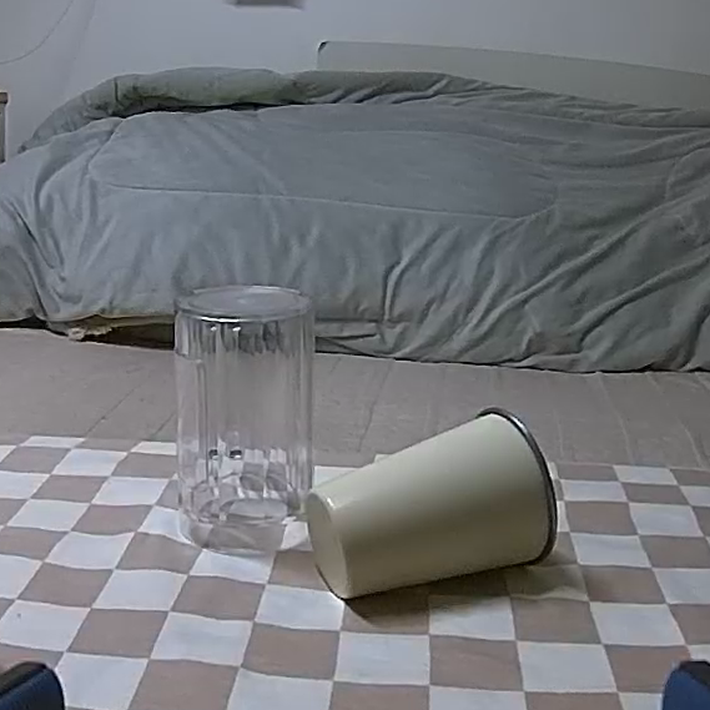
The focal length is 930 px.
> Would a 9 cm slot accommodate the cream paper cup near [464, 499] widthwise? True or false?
True
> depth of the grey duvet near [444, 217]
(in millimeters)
Roughly 1189 mm
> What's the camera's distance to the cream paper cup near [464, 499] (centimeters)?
Roughly 43.7 cm
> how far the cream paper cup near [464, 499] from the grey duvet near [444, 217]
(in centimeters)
Roughly 81.8 cm
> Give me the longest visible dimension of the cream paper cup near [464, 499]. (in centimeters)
Roughly 11.9 cm
